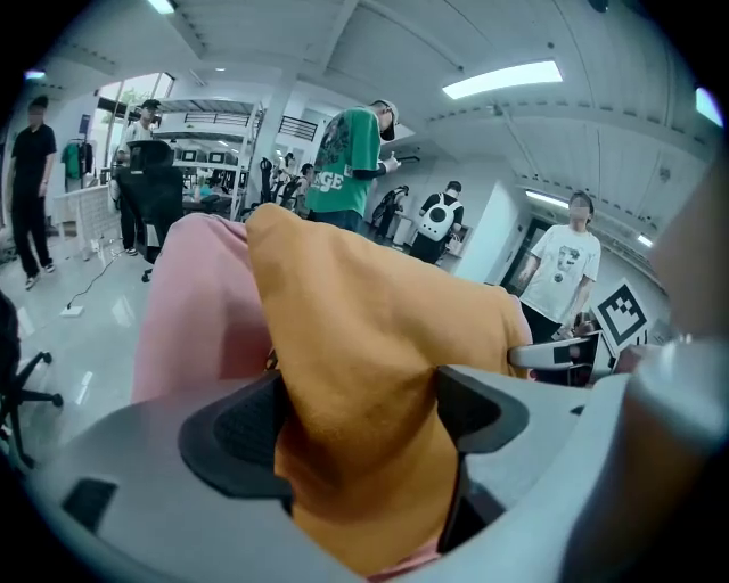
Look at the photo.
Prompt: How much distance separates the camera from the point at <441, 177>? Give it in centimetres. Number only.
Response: 344.6

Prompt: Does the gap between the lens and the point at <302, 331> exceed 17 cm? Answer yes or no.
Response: no

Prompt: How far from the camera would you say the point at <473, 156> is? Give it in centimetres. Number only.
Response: 273.8

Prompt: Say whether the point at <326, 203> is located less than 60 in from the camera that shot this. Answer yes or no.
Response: yes

